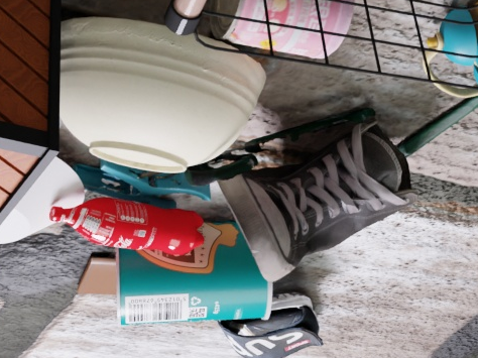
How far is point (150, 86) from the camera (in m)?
0.592
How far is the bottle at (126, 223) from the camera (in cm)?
80.9
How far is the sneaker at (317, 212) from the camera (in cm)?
73.4
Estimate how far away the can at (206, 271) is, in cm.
90.1
